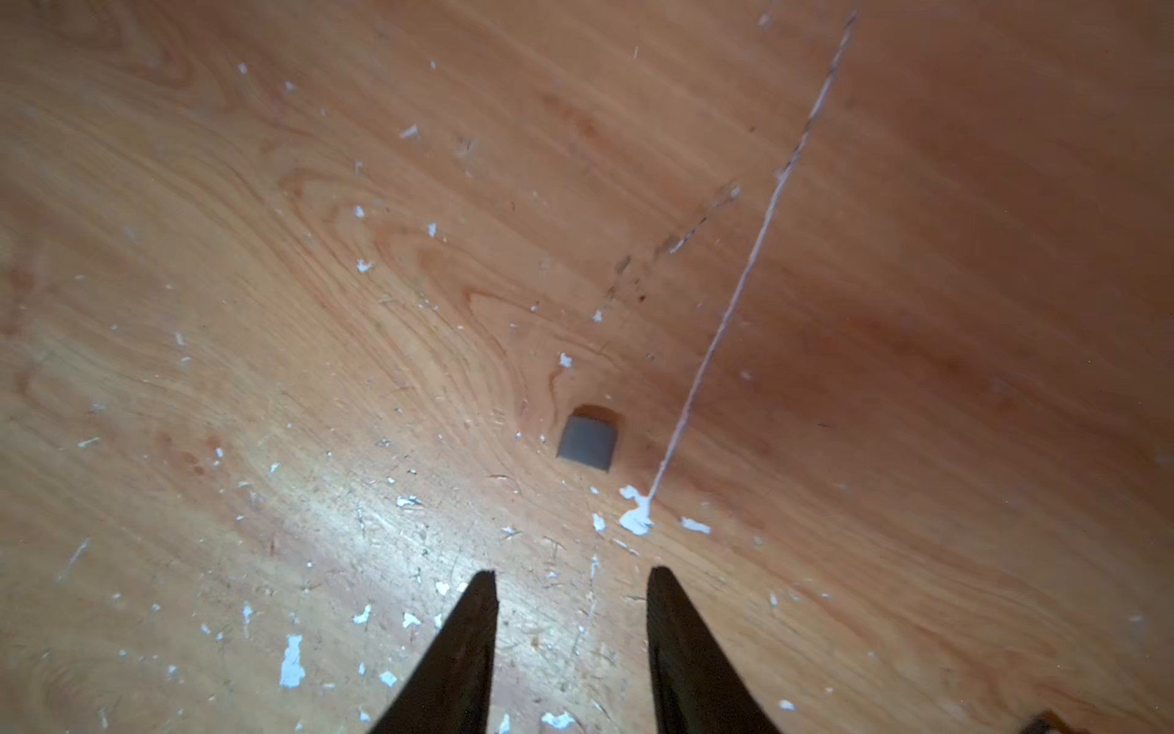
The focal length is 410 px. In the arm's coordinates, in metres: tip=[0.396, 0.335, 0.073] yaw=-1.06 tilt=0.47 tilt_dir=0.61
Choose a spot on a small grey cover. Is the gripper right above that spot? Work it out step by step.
Small grey cover: pixel (587, 444)
Spot straight below the gripper: (585, 508)
Offset right in the image ~ 0.002 m
Offset up in the image ~ 0.023 m
Image right, in the arm's axes = (cos(yaw), sin(yaw)) = (cos(-1.06), sin(-1.06)) = (0.489, -0.872)
Image up, in the arm's axes = (-sin(yaw), cos(yaw)) = (0.872, 0.489)
Move = offset right * image right + offset up * image up = 0.002 * (0.489, -0.872) + 0.023 * (0.872, 0.489) = (0.021, 0.010) m
Goal = tip + move = (0.396, 0.335) + (0.021, 0.010) = (0.417, 0.345) m
Length of the move = sqrt(0.021**2 + 0.010**2) = 0.023 m
Lined up (within 0.02 m)? 0.023 >= 0.02, so no
